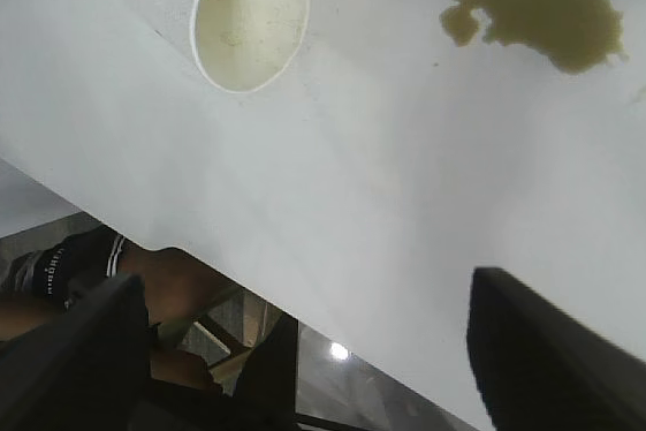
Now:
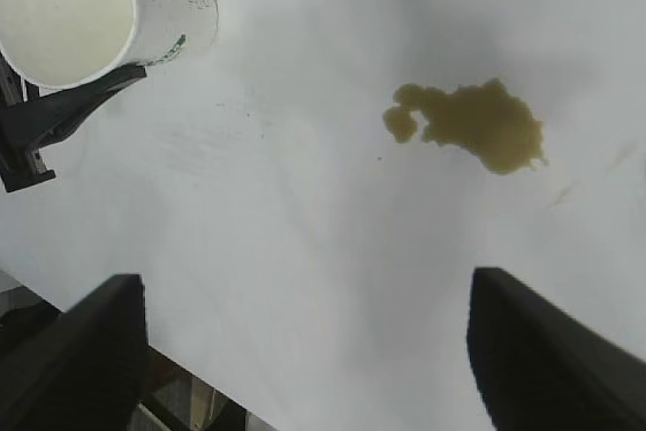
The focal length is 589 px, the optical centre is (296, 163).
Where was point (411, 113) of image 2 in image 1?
[472, 12]
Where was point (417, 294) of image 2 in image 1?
[475, 205]
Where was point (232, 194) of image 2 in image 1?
[279, 109]
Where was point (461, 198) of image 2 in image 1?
[525, 103]
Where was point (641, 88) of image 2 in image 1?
out of view
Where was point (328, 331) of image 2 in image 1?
[381, 245]
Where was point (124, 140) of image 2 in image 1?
[169, 58]
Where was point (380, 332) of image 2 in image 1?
[435, 245]
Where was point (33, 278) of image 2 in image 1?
[89, 200]
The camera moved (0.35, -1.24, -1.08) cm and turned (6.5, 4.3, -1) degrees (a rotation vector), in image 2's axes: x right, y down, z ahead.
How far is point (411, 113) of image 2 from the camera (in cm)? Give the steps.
Match in image 1: (472, 12)
Lens distortion: small
Without the rotation = (472, 12) rotated by (-6.5, -4.3, 1) degrees = (423, 86)
Parallax in y = 86 − 113 = -27 px
Pixels from centre = 86 − 163 = -77 px
Depth = (focal length × move down − pixels from centre × move ahead) / parallax = (589 × (-1.24) − (-77) × (-1.08)) / (-27) = (-730.36 − 83.16) / (-27) = -813.52 / (-27) = 30.1 cm
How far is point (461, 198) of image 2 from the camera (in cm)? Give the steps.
Match in image 1: (525, 103)
Lens distortion: small
Without the rotation = (525, 103) rotated by (-6.5, -4.3, 1) degrees = (475, 174)
Parallax in y = 174 − 198 = -24 px
Pixels from centre = 174 − 163 = 11 px
Depth = (focal length × move down − pixels from centre × move ahead) / parallax = (589 × (-1.24) − 11 × (-1.08)) / (-24) = (-730.36 − (-11.88)) / (-24) = -718.48 / (-24) = 29.9 cm
